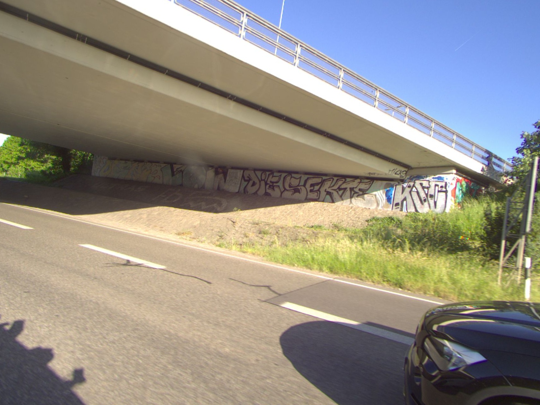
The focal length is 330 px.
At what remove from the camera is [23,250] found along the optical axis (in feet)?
23.6

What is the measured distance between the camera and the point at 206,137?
17.5 m

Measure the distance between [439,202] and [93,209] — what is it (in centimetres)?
2143

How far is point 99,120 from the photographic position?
57.9ft

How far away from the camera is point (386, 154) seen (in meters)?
17.8

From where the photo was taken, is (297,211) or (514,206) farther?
(297,211)

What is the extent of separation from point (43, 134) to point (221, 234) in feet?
62.1

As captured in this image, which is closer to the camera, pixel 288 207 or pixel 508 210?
pixel 508 210

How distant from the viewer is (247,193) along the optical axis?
25543 millimetres

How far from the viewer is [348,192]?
21.5m

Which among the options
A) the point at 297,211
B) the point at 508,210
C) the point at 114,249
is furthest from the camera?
the point at 297,211

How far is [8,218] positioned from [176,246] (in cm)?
689

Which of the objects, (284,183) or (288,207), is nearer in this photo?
(288,207)

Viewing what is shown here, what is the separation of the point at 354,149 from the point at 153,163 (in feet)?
73.0

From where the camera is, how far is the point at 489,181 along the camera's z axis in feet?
68.8

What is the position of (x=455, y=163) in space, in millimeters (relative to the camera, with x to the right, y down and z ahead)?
(9930, -2025, 17771)

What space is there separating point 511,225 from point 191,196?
21.1 m

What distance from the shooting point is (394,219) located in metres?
17.8

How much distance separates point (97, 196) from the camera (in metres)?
24.3

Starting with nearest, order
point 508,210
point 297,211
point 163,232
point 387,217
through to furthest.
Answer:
1. point 508,210
2. point 163,232
3. point 387,217
4. point 297,211

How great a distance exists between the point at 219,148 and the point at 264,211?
4.73 meters

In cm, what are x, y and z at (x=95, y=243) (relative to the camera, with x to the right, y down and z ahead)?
(-487, 109, 933)

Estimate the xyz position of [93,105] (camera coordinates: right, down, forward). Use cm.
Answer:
(-769, -407, 1471)
